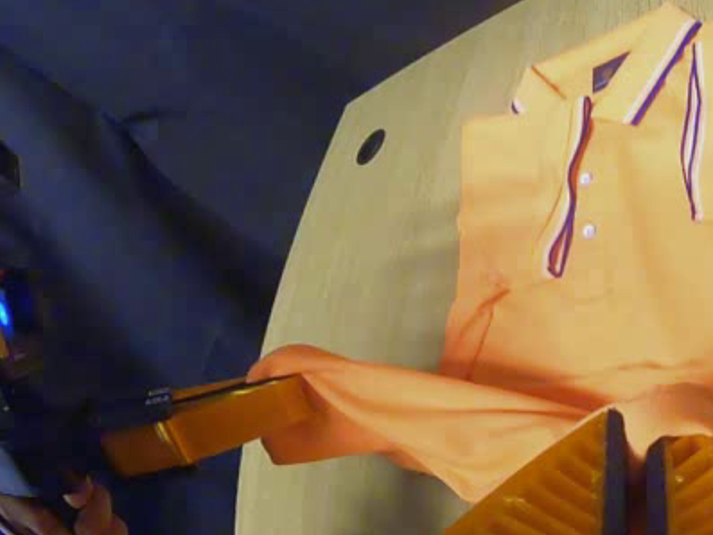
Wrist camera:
Query: Distance from camera: which is greater, point column 638, row 81 or point column 501, row 200?
Result: point column 501, row 200
Query: Estimate the distance that separates point column 142, row 311 and point column 485, row 232. Measure in centimetres. A rough figure will do. Number only.
Result: 77
Query: At what distance from the camera does point column 519, row 250 appear (centimetres)? A rough figure will do. Number only.
Result: 36
Query: Which object, point column 485, row 232 or point column 142, row 311, has more distance to the camera?
Result: point column 142, row 311
Query: Which is further into the scene, point column 697, row 264 or point column 607, row 38?
Result: point column 607, row 38
Query: Find the distance between point column 519, row 250 and point column 697, row 264. Measure in centimetres. A rough figure will do. Number only.
Result: 13
